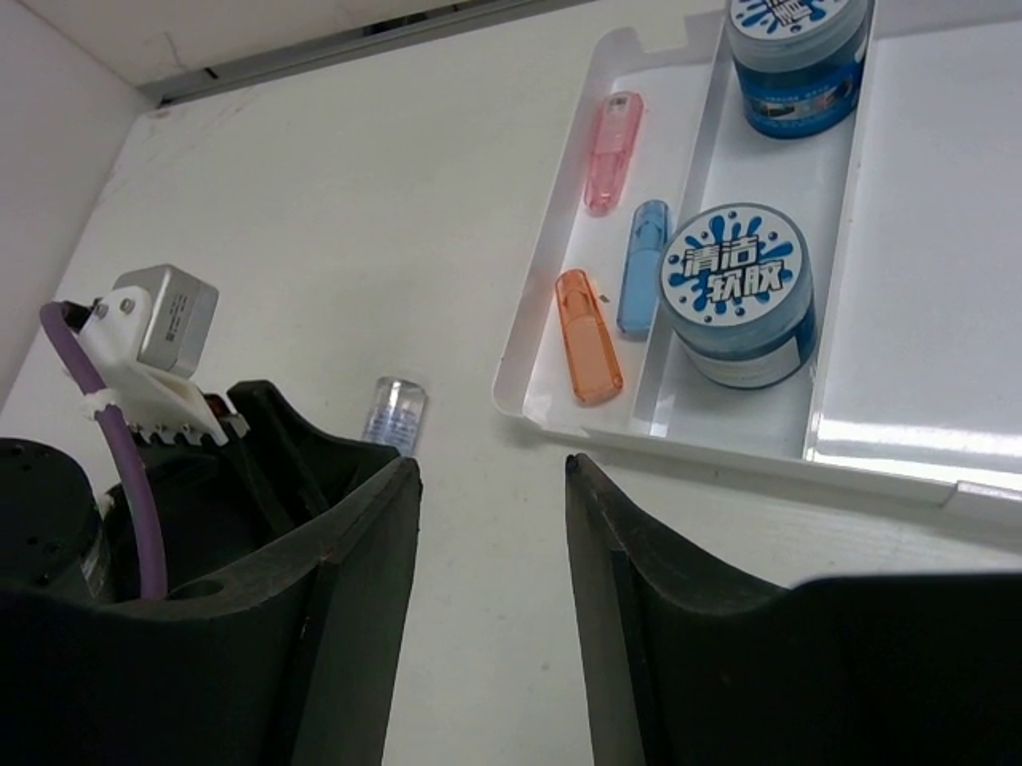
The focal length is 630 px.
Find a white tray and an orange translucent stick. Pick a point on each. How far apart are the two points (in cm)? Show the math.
White tray: at (903, 394), depth ~ 28.5 cm
Orange translucent stick: at (598, 382), depth ~ 34.4 cm
Offset in the image plane ~ 13.2 cm
Depth offset = 34.4 - 28.5 = 5.9 cm
Total distance = sqrt(offset in the image plane**2 + depth offset**2) = sqrt(13.2**2 + 5.9**2) = 14.5 cm
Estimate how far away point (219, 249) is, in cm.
57.8
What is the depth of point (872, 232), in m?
0.316
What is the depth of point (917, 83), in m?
0.334
